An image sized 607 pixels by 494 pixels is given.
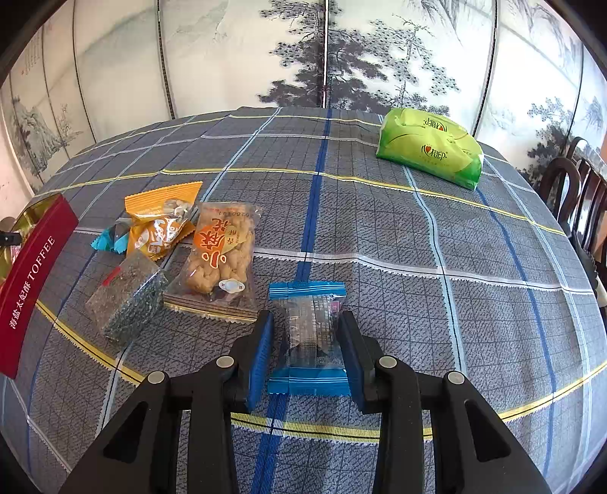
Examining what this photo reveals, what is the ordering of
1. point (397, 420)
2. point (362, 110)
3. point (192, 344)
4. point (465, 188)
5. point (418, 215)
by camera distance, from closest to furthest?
point (397, 420)
point (192, 344)
point (418, 215)
point (465, 188)
point (362, 110)

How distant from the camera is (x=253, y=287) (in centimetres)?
14.1

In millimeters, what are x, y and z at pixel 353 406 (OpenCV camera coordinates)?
(25, 75, 99)

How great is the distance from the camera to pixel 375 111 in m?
0.525

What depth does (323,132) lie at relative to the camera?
12.41 inches

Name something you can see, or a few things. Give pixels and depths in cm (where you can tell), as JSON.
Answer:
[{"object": "blue-edged clear snack packet", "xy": [309, 334]}, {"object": "green tissue pack", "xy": [428, 146], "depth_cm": 21.7}, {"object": "orange packet", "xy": [163, 224], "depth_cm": 14.8}, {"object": "twisted-pastry packet", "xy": [220, 254], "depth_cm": 13.4}, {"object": "dark seaweed-like block", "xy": [126, 300], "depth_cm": 10.6}, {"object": "small teal packet", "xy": [110, 239], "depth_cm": 14.9}]

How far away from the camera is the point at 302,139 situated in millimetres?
295

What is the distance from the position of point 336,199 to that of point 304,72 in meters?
0.492

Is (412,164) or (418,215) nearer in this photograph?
(418,215)

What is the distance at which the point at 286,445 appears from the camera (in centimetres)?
8.6

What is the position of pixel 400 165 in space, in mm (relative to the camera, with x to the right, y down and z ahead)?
(117, -112, 253)

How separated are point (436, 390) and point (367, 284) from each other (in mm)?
87

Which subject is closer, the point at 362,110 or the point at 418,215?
the point at 418,215

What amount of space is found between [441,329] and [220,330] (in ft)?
0.440

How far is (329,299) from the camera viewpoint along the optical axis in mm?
120

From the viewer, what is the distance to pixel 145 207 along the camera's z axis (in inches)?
5.24

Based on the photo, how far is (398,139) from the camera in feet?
0.750

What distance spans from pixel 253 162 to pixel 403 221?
17.6 cm
